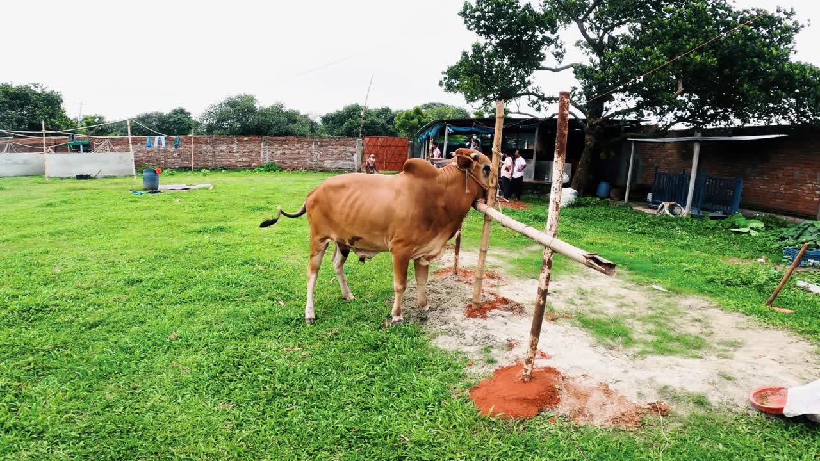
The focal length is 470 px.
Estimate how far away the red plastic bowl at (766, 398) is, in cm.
354.7
